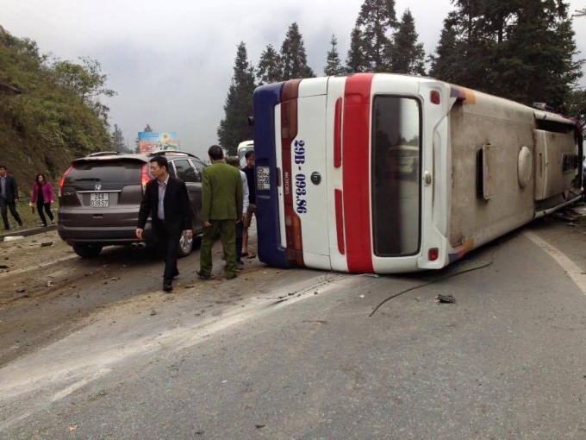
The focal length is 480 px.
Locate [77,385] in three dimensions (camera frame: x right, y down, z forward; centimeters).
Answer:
(-149, 115, 333)

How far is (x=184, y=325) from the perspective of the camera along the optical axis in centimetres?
446

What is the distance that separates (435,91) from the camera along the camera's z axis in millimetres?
5164

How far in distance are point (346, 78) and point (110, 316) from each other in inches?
143

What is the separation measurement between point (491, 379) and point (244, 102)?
73.6 metres

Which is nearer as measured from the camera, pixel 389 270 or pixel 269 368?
pixel 269 368

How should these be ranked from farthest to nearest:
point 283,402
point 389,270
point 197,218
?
point 197,218 > point 389,270 > point 283,402

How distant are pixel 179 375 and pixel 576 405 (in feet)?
8.33

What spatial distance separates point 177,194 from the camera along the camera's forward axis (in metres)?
5.89

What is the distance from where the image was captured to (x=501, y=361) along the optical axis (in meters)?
3.46

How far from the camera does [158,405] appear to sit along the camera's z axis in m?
2.99

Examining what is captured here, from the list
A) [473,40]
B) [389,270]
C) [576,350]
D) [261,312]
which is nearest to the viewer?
[576,350]

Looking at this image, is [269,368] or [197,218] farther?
[197,218]

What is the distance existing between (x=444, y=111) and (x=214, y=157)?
293cm

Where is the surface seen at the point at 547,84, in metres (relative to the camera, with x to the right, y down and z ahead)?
(12.03, -6.41, 22.64)

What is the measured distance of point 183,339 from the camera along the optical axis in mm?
4070

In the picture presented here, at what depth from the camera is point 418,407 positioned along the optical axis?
2871 millimetres

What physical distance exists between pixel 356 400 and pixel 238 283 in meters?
3.26

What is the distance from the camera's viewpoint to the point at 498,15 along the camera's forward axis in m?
23.2

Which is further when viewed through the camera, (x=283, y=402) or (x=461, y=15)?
(x=461, y=15)

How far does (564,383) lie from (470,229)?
306cm

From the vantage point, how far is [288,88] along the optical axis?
576 centimetres

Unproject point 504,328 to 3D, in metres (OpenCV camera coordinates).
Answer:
(1.81, 0.93, 4.10)
